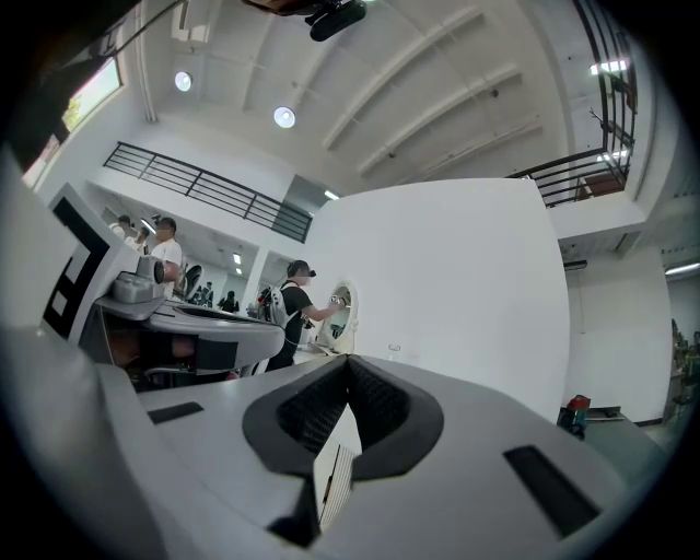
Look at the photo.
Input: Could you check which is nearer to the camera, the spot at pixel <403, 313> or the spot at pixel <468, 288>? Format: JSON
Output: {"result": "spot at pixel <468, 288>"}
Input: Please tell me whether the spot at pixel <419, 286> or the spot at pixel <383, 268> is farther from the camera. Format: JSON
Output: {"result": "spot at pixel <383, 268>"}
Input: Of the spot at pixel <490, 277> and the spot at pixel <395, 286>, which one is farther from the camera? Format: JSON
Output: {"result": "spot at pixel <395, 286>"}
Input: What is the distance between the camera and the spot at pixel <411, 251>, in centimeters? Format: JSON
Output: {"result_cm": 120.0}
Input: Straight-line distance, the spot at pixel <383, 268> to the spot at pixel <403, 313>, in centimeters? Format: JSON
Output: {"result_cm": 44.9}
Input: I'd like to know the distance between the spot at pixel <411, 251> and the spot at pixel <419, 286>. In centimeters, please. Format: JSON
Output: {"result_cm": 29.8}
